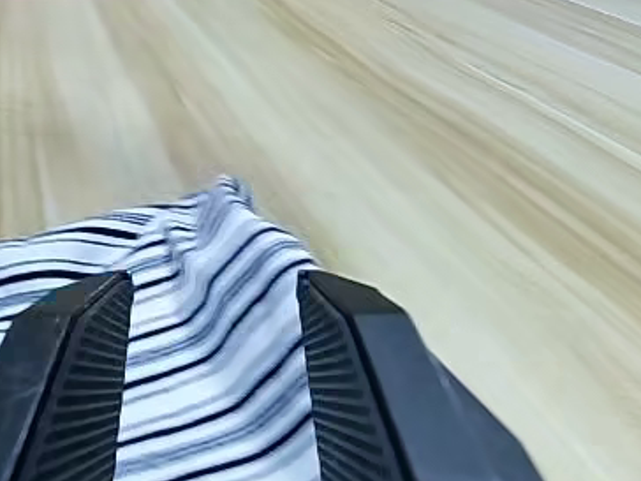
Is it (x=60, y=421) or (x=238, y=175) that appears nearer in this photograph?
(x=60, y=421)

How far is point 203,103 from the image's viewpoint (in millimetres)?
415

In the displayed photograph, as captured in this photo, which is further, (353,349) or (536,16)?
(536,16)

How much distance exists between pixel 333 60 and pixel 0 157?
12.24 inches

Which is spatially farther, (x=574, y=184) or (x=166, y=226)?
(x=574, y=184)

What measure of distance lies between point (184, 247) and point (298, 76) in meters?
0.275

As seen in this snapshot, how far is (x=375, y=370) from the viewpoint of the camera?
2.59 inches

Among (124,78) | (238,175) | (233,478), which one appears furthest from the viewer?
(124,78)

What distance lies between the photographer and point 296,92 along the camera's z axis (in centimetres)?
44.7

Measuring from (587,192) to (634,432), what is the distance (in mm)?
183

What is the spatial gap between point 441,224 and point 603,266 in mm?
80

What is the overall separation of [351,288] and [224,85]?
0.393 m

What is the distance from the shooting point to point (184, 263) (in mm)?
237

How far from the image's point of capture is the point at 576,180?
0.379 m

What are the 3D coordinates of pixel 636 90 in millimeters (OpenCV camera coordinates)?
(269, -129, 524)

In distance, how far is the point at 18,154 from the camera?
0.325 meters

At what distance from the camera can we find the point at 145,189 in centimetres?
31.0

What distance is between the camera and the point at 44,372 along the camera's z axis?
6.0 centimetres

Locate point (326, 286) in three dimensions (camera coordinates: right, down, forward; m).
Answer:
(0.001, 0.007, 0.087)

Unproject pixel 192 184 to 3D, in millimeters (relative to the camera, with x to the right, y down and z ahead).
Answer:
(-78, -35, 319)

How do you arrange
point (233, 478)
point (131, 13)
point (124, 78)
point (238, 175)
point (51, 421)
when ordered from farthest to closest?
point (131, 13)
point (124, 78)
point (238, 175)
point (233, 478)
point (51, 421)

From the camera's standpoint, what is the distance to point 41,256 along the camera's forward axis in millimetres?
235
